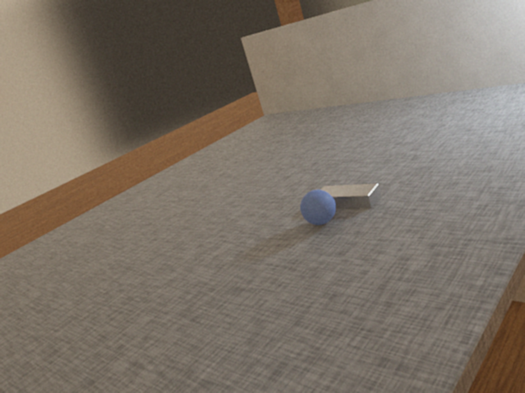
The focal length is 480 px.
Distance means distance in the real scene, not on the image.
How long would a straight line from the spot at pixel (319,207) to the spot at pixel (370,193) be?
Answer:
9.4 centimeters
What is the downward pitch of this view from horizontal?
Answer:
20 deg
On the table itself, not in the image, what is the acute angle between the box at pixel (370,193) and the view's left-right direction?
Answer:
33 deg
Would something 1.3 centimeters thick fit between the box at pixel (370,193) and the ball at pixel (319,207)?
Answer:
Yes
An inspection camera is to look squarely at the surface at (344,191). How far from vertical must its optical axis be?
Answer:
1 deg
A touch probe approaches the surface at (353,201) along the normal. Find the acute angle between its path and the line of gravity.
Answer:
90 deg
